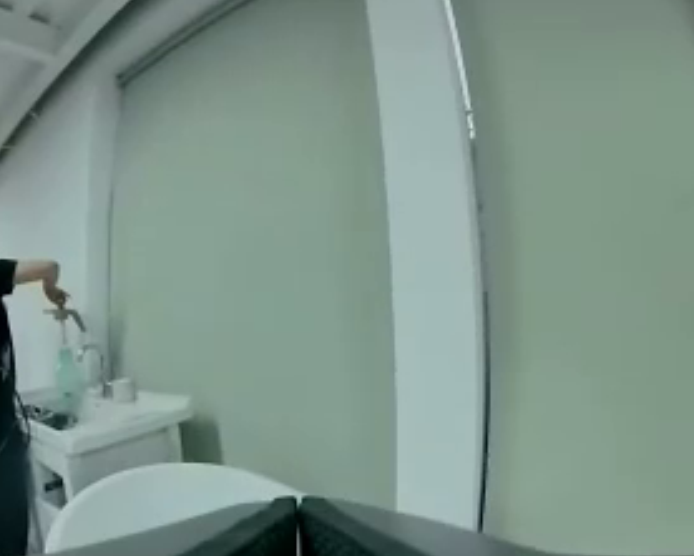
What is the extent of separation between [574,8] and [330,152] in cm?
92.5

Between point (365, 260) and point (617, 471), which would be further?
point (365, 260)

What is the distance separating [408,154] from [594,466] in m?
0.997

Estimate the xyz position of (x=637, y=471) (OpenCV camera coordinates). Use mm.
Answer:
(797, 492, 832)

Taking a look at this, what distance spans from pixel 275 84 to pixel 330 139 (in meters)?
0.396

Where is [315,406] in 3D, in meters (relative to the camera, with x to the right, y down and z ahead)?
(-0.106, 0.454, 1.297)

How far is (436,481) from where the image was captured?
3.090 feet

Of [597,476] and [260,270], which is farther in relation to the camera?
[260,270]

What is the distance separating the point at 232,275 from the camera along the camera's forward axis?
148.7 cm

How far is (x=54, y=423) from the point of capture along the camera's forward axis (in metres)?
1.055

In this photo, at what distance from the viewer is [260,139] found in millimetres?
1481

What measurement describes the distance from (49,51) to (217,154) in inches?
66.67

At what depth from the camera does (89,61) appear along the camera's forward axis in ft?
6.389

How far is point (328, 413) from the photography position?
127.6 cm

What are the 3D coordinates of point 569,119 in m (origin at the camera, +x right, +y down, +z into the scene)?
(0.633, -0.455, 0.998)

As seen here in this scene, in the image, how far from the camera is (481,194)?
109.2cm

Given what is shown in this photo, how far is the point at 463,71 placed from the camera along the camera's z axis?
1.129 meters

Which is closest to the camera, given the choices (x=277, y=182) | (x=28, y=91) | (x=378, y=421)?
(x=378, y=421)

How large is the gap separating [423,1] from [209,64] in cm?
107.6

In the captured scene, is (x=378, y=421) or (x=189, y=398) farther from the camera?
(x=189, y=398)

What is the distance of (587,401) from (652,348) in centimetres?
22.2

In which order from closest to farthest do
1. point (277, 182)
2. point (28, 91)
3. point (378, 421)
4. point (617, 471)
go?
point (617, 471) → point (378, 421) → point (277, 182) → point (28, 91)

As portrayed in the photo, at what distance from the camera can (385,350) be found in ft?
3.977
